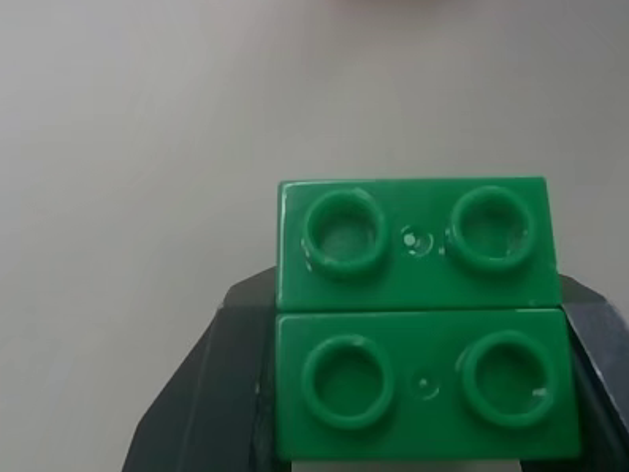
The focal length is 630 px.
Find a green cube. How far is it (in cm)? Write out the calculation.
Position in the image: (446, 243)
Endpoints: (278, 247), (552, 242)
Apparent size = sqrt((552 - 278)^2 + (247 - 242)^2) = 274 px
Physical size ≈ 3.4 cm
Distance from the camera = focal length * physical size / apparent size = 630 * 3.4 / 274 = 7.8 cm
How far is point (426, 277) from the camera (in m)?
0.074
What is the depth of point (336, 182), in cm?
7.8
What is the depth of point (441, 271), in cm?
7.5
